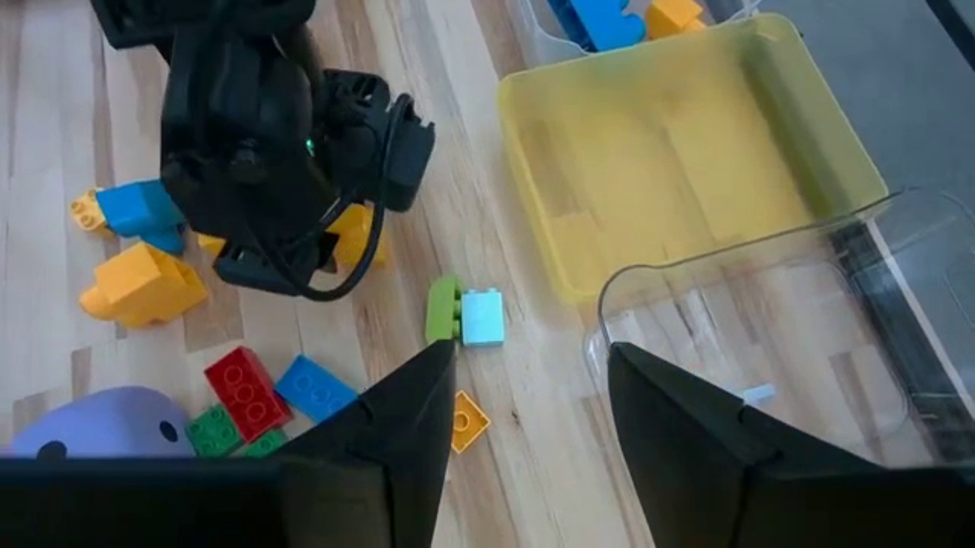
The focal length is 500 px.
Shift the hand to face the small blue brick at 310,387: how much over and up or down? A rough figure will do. 144 millimeters left, then 153 millimeters down
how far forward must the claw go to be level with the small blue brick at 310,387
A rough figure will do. 220 millimeters
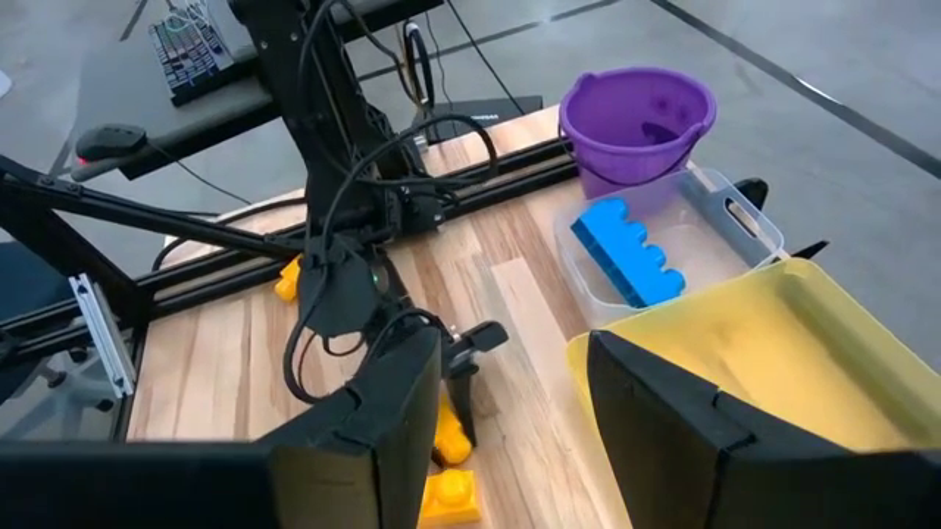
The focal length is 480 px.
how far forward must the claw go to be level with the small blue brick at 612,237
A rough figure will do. 401 millimeters
